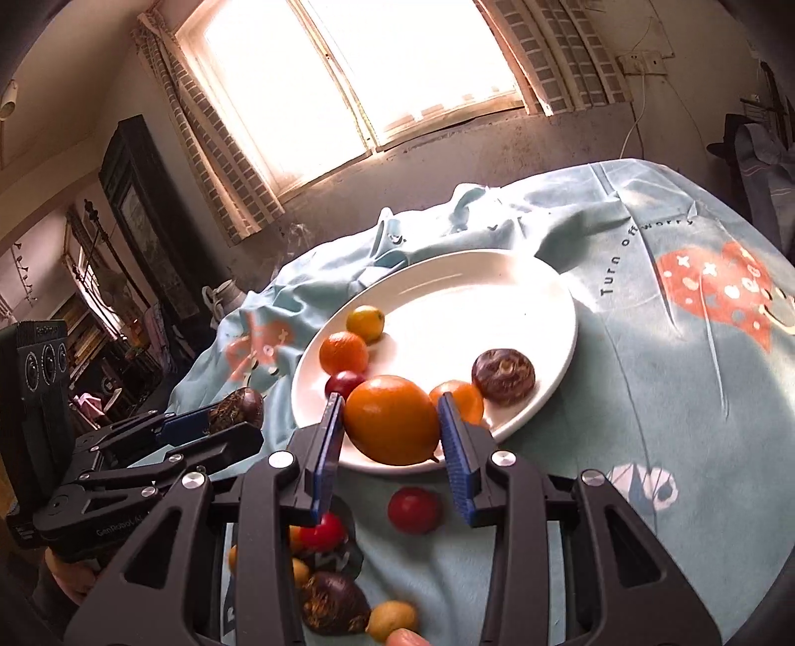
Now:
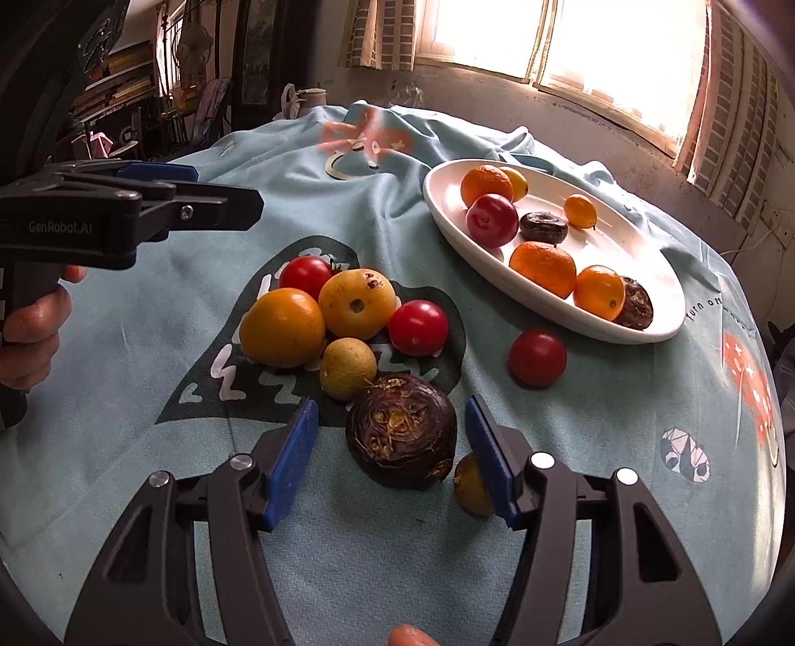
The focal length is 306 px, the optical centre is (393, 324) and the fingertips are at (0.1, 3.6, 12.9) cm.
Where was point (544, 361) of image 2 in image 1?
[413, 517]
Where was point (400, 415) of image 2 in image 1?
[316, 602]
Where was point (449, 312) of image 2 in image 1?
[343, 511]
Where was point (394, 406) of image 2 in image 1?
[312, 597]
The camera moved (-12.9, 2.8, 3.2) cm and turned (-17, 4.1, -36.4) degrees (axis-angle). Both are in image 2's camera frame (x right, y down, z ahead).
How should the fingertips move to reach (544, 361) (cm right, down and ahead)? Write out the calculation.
Match in image 1: (413, 517)
Lens distortion: too large to triangulate
Depth by eye ≈ 13.7 cm
Right of the camera ≈ 7.4 cm
Down from the camera ≈ 1.8 cm
From the fingertips = (right, down, depth) - fingertips = (7.4, 1.8, 13.7) - (0.1, 3.6, 12.9) = (7.3, -1.8, 0.8) cm
Between the fingers? no
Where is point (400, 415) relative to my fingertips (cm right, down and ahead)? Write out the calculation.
Match in image 1: (316, 602)
Lens distortion: too large to triangulate
Depth by eye ≈ 11.0 cm
Right of the camera = (x - centre x) × depth / focal length = (400 - 393) × 11.0 / 306 = 0.3 cm
Down from the camera = (y - centre y) × depth / focal length = (415 - 324) × 11.0 / 306 = 3.3 cm
From the fingertips = (right, down, depth) - fingertips = (0.3, 3.3, 11.0) - (0.1, 3.6, 12.9) = (0.2, -0.3, -1.9) cm
Between the fingers? yes
